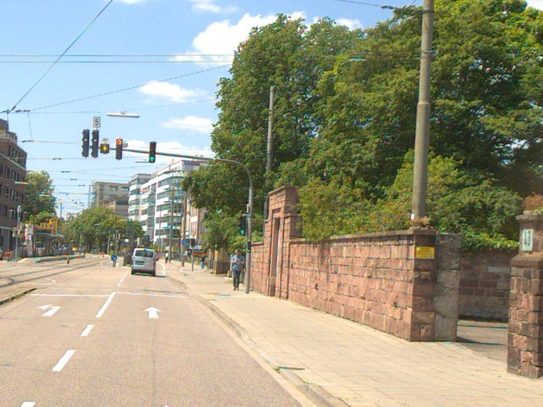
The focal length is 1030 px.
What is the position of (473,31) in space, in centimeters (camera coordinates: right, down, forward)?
(834, -680, 4413)

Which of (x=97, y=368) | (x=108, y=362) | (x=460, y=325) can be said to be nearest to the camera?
(x=97, y=368)

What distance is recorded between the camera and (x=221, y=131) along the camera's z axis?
173ft

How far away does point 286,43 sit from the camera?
183 feet

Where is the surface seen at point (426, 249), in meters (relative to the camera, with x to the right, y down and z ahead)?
(2.81, 0.80, 19.05)

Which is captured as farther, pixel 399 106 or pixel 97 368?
pixel 399 106

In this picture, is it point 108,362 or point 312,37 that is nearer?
point 108,362

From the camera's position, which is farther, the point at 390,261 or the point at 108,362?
the point at 390,261

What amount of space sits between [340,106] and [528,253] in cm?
3630

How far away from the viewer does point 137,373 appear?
13159 mm

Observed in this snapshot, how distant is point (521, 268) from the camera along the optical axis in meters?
14.4

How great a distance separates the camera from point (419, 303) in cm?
1901

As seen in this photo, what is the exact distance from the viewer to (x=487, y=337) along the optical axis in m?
20.3

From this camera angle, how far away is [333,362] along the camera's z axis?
589 inches

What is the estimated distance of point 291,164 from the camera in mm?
49017

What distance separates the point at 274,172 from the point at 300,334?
104 feet

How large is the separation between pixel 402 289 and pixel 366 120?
30320 millimetres

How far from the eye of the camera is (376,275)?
22.1 meters

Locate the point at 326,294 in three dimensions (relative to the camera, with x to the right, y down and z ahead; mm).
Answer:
(1469, 2358, 27845)

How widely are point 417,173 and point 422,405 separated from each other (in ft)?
47.7

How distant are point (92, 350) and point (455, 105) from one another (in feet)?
85.6

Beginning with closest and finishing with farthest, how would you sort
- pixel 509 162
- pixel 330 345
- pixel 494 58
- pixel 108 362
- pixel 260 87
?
pixel 108 362, pixel 330 345, pixel 494 58, pixel 509 162, pixel 260 87

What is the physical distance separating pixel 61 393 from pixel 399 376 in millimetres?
4369
